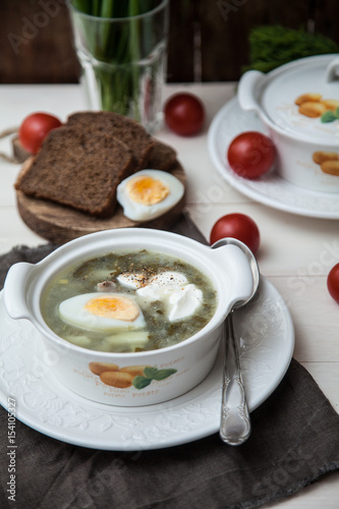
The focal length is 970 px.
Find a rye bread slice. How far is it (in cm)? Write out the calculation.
Position in the image: (77, 170)
Edge pixels: (19, 173), (132, 168)
Span in the image = √((132 − 19)² + (173 − 168)²) = 113 px
Real span ≈ 10.2 cm
Distance from the camera = focal length × real span ÷ span in the image = 970 × 10.2 ÷ 113 = 87.6 cm
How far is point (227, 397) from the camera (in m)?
0.655
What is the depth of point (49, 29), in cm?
105.9
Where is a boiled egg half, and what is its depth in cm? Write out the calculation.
Position in the image: (102, 312)
Edge pixels: (59, 308), (143, 315)
Span in the image = √((143 − 59)² + (315 − 308)²) = 84 px
Real span ≈ 5.8 cm
Distance from the camera = focal length × real span ÷ span in the image = 970 × 5.8 ÷ 84 = 67.0 cm
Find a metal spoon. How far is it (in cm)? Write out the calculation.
Position in the image: (232, 366)
Edge pixels: (232, 444), (238, 240)
Span in the image = √((238 − 232)² + (444 − 240)²) = 204 px
Real span ≈ 13.6 cm
Distance from the camera = focal length × real span ÷ span in the image = 970 × 13.6 ÷ 204 = 64.7 cm
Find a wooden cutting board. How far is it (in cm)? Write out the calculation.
Position in the image: (83, 223)
Edge pixels: (24, 221), (181, 209)
Span in the image = √((181 − 24)² + (221 − 209)²) = 157 px
Real span ≈ 13.8 cm
Distance from the camera = focal length × real span ÷ span in the image = 970 × 13.8 ÷ 157 = 85.3 cm
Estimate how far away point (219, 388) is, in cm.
67.1
